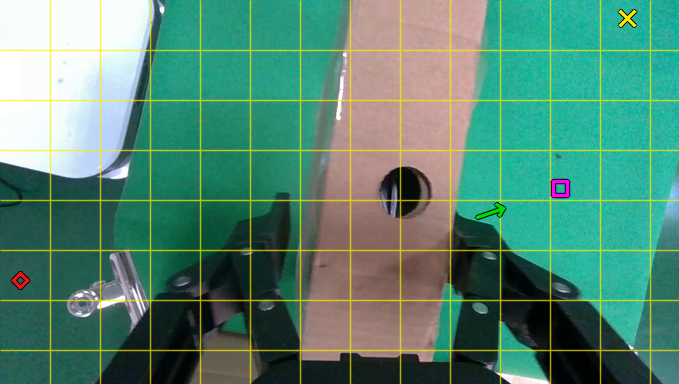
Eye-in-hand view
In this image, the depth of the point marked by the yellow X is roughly 15.6 inches.
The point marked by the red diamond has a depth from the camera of 15.3 inches.
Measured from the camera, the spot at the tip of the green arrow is 15.6 inches away.
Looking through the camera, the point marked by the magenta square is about 15.7 inches away.
